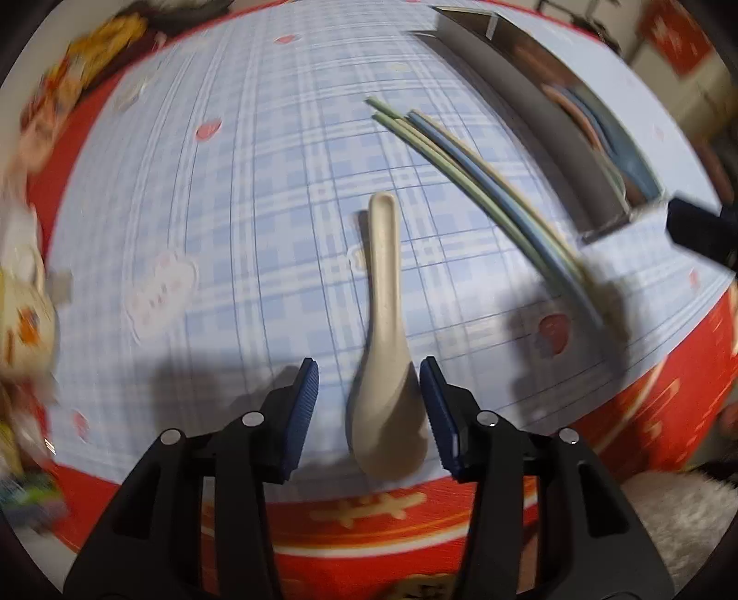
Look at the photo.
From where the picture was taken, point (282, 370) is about 14 cm away.
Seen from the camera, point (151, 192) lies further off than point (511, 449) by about 10 cm.
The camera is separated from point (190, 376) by 13 cm.
